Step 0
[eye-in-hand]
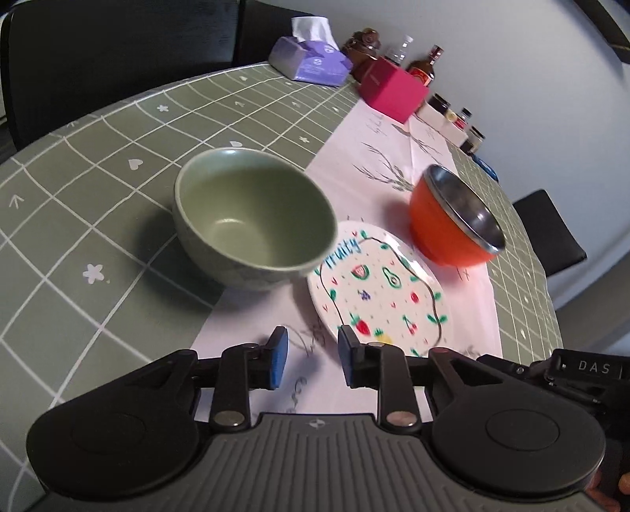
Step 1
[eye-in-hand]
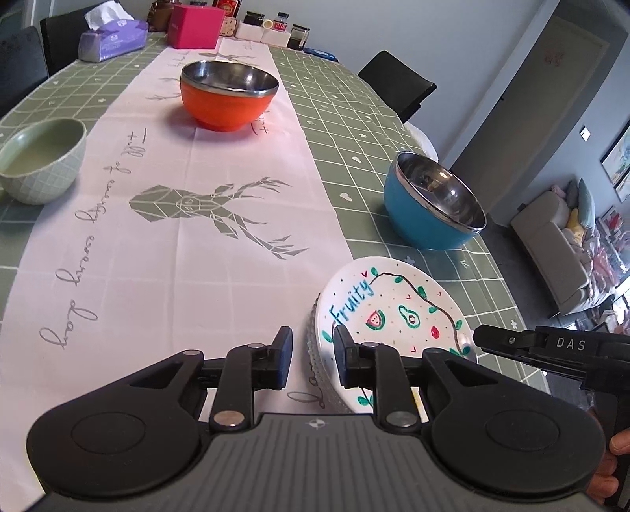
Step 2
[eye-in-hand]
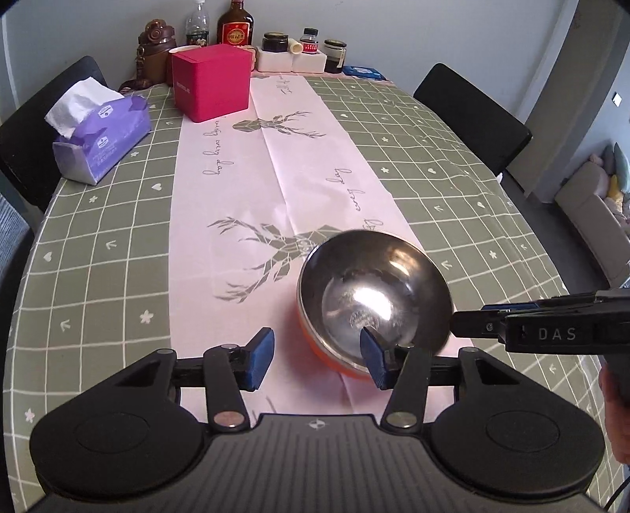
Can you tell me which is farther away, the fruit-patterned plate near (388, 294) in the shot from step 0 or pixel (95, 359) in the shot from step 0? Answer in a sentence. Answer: That would be the fruit-patterned plate near (388, 294) in the shot from step 0.
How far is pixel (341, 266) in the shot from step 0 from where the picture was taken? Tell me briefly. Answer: Somewhere near 23.1 centimetres.
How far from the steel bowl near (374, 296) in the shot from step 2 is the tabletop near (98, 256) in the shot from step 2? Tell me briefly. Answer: Just about 29.9 centimetres.
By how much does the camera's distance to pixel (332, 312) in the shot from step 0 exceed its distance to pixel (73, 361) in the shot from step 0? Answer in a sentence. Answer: That's about 9.2 centimetres.
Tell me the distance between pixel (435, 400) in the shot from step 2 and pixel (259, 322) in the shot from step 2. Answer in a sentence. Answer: It's about 18.3 centimetres.
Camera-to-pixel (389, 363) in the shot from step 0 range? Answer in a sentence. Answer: It's about 9.0 centimetres away.
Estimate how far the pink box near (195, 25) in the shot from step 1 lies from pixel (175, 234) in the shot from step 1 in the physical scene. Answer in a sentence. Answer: My estimate is 66.0 centimetres.
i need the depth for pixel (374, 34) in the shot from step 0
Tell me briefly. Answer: 70.1 centimetres, roughly.
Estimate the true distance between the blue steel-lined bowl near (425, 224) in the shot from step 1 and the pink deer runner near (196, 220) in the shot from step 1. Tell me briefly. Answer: Just about 21.7 centimetres.
